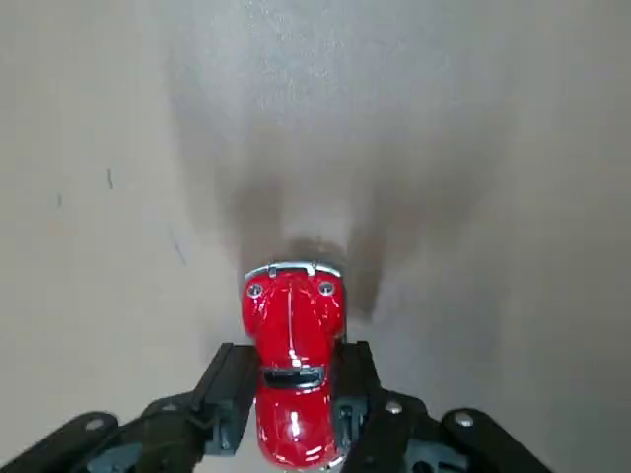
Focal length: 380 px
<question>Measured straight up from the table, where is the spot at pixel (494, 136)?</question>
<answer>0.000 m</answer>
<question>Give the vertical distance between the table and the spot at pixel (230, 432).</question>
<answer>0.080 m</answer>
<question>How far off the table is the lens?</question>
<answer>0.164 m</answer>
